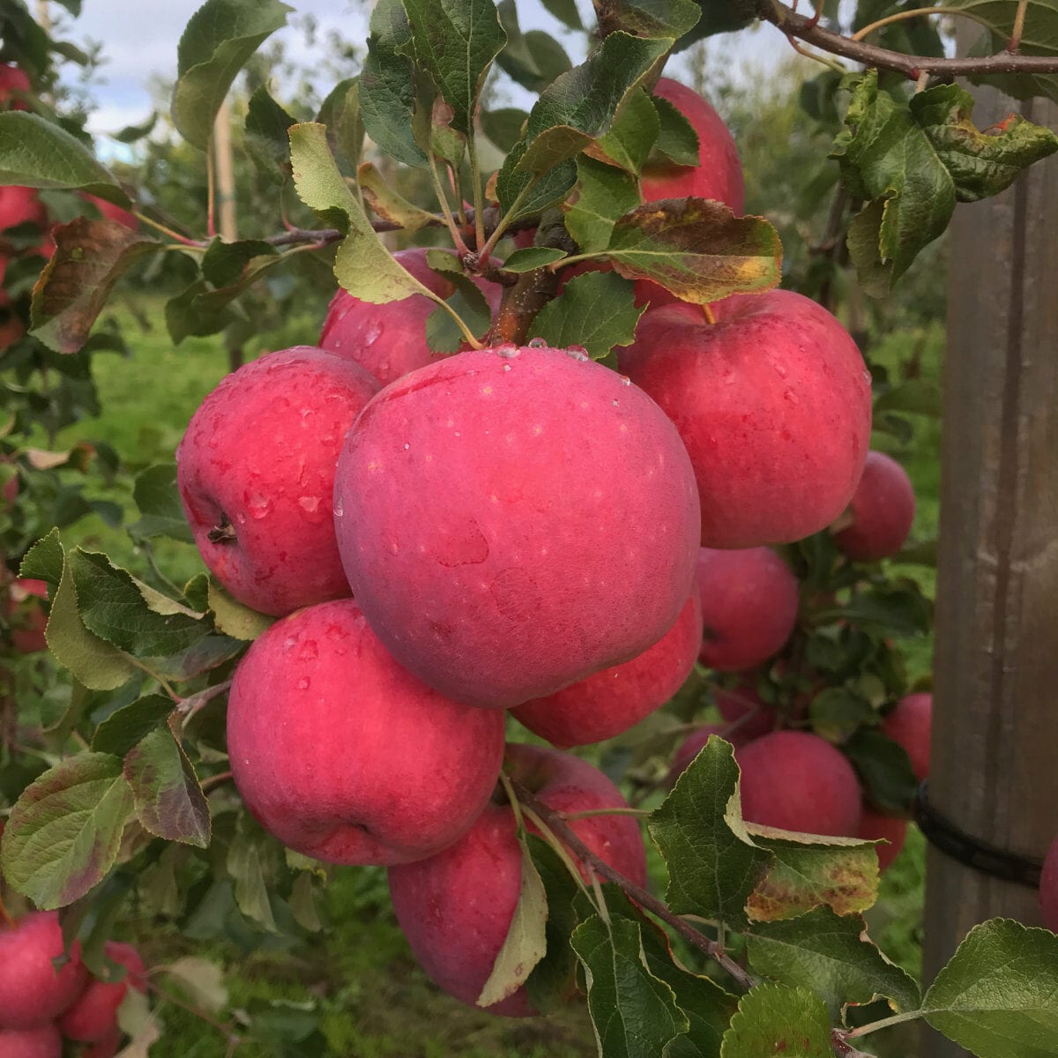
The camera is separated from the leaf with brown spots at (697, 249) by four hundred twelve millimetres.
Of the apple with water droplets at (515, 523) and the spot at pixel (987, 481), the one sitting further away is the spot at pixel (987, 481).
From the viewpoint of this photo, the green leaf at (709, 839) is three hundred ninety-eight millimetres away.
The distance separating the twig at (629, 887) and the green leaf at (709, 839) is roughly forty-six millimetres.
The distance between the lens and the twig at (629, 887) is four hundred thirty-six millimetres.
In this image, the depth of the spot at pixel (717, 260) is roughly four hundred eleven millimetres.
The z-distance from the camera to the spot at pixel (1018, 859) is five hundred fifteen millimetres.
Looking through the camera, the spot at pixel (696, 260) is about four hundred twelve millimetres away.
